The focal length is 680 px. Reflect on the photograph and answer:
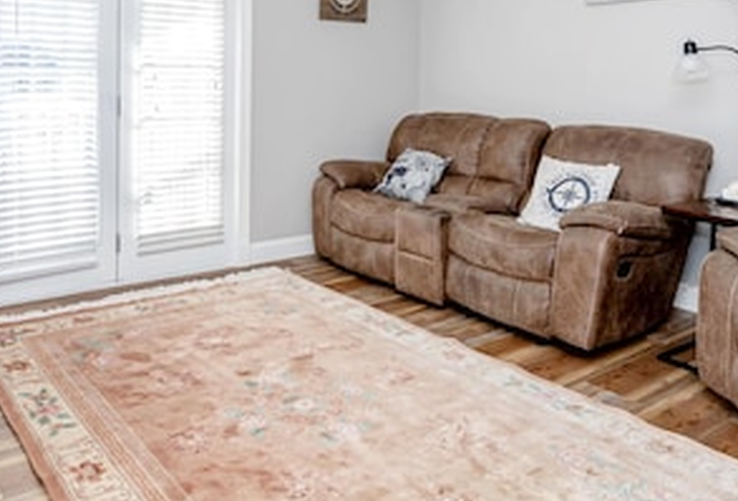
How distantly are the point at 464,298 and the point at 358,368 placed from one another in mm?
910

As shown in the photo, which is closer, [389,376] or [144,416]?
[144,416]

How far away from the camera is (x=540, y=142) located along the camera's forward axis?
4.09 meters

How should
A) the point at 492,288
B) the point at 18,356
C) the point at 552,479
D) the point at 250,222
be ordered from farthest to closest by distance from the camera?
the point at 250,222
the point at 492,288
the point at 18,356
the point at 552,479

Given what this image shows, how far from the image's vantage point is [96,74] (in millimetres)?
3534

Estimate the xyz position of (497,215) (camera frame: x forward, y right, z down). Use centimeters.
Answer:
(389, 70, -23)

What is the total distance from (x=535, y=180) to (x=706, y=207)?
39.7 inches

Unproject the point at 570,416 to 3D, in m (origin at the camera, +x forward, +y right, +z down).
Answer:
(2.63, 0.70, 0.56)

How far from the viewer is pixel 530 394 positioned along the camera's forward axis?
9.17 ft

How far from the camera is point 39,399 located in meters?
2.52

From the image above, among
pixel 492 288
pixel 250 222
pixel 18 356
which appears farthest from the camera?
pixel 250 222

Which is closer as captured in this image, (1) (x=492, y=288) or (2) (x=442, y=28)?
(1) (x=492, y=288)

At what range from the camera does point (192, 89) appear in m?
3.95

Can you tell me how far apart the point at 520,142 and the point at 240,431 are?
250 cm

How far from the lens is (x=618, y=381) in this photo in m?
2.99

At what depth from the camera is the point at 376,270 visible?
4.07 meters

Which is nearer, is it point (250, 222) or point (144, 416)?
point (144, 416)

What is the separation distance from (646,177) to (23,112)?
3.23m

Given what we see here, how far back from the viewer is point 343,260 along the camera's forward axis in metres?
4.29

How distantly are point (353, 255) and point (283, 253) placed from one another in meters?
0.62

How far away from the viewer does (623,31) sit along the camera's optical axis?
3.84 metres

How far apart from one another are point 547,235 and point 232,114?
2.05 metres

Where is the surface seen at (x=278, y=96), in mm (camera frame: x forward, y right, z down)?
(4337, -606, -1029)
